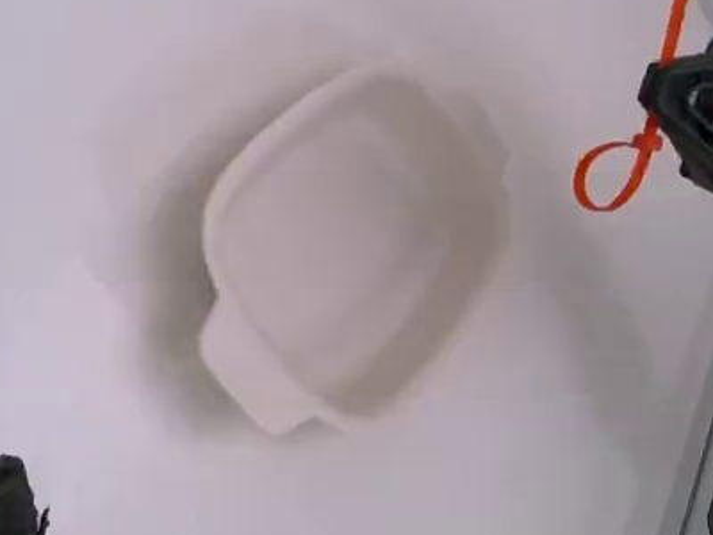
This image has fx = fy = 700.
Can you measure point (510, 9) to point (138, 36)?
Options: 143 mm | 214 mm | 320 mm | 480 mm
=> 320 mm
What's the distance from my viewpoint to point (138, 36)?
Options: 330 mm | 1135 mm | 612 mm | 2103 mm
=> 330 mm
how far apart point (77, 502) and point (687, 239)
Options: 1187 mm | 564 mm
=> 564 mm
Point (77, 502) is how far from the camera?
Options: 272 mm | 129 mm
=> 272 mm
